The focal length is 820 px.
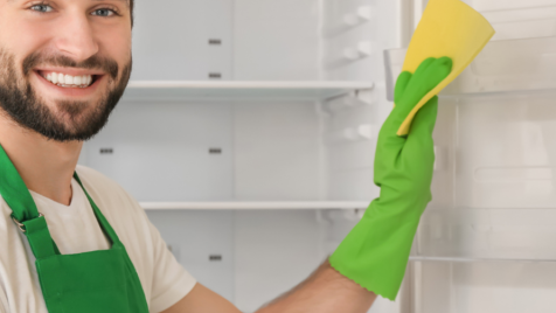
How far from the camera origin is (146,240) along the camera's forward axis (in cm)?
130

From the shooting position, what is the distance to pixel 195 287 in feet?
4.40

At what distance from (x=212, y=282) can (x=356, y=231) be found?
0.57 meters

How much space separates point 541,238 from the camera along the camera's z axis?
51.0 inches

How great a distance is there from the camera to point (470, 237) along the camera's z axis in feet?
4.43

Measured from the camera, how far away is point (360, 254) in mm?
1368

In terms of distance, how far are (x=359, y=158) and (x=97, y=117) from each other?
74 cm

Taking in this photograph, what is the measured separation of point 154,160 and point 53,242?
2.76ft

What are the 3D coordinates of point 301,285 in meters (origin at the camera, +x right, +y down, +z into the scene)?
(0.04, 0.22, 1.42)

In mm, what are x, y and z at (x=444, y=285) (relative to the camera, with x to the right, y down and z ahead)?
(288, 226, 1448)

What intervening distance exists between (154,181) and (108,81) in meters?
0.74

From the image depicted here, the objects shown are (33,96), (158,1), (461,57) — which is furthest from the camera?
(158,1)

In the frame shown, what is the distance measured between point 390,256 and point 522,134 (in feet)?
0.97

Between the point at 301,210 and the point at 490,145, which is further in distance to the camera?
the point at 301,210

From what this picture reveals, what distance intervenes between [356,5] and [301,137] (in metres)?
0.34

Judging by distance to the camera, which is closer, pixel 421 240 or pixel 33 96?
pixel 33 96

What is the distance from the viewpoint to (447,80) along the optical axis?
4.23 ft

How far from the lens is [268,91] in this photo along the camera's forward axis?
1.72 meters

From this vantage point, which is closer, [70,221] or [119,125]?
[70,221]

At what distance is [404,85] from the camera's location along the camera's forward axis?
1.36 meters

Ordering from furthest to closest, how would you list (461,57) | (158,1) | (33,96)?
(158,1)
(461,57)
(33,96)

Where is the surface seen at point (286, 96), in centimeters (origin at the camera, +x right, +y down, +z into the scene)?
(2, -13, 178)

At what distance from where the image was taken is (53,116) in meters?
1.04
